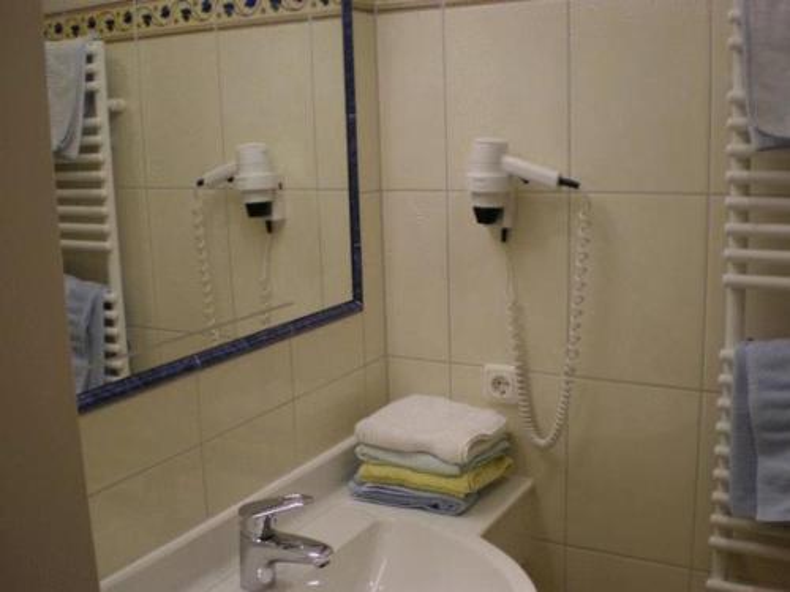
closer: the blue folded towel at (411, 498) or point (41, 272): point (41, 272)
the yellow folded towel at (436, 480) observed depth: 2.8 metres
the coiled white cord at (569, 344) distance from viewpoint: 2.9 metres
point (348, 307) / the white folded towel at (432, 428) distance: 0.4 metres
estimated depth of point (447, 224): 3.0 metres
